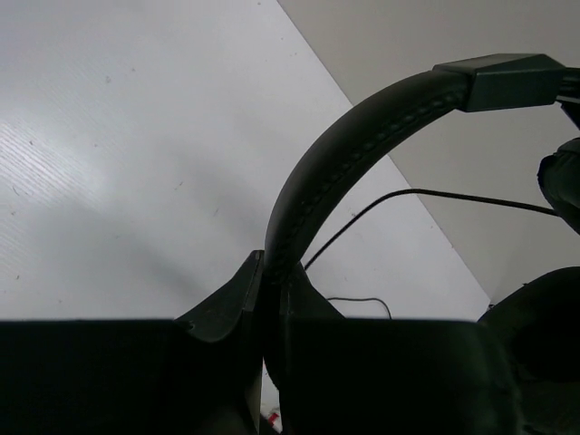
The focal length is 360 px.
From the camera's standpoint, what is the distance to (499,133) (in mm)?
507

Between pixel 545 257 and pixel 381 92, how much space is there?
28.61 inches

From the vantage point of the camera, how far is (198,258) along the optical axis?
505mm

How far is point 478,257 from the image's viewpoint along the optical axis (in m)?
0.796

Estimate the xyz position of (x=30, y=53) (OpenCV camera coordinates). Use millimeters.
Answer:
(-288, -185, 391)

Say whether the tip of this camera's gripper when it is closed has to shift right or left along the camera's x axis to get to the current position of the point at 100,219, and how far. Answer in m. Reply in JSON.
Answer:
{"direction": "left", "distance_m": 0.228}

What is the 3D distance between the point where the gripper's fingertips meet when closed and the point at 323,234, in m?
0.476

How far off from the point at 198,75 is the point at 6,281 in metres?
0.342

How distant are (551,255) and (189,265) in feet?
2.099

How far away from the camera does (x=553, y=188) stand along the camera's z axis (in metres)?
0.129

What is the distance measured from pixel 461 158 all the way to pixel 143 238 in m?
0.509

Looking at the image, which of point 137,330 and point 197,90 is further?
point 197,90

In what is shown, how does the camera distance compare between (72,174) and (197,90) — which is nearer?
(72,174)

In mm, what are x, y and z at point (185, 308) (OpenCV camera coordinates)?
(-147, 123, 498)

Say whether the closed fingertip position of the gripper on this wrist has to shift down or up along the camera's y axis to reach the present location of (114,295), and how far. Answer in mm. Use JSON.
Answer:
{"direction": "down", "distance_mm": 79}

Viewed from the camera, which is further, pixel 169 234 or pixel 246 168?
pixel 246 168

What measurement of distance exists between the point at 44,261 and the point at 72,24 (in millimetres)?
277

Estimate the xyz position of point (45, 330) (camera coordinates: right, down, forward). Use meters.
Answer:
(-0.023, 0.010, 0.033)

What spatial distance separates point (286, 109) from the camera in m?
0.570

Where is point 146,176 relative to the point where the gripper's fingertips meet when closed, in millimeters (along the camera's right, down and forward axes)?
(-181, -75, 313)

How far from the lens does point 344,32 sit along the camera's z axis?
20.69 inches

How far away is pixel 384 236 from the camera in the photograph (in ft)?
2.307

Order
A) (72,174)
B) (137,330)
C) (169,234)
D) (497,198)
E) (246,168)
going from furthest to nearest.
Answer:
(497,198) > (246,168) > (169,234) > (72,174) > (137,330)

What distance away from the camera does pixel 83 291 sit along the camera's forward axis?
1.413 ft

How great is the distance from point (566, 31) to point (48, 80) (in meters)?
0.563

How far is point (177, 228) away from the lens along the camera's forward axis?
19.20 inches

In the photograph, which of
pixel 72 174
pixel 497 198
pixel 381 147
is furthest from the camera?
pixel 497 198
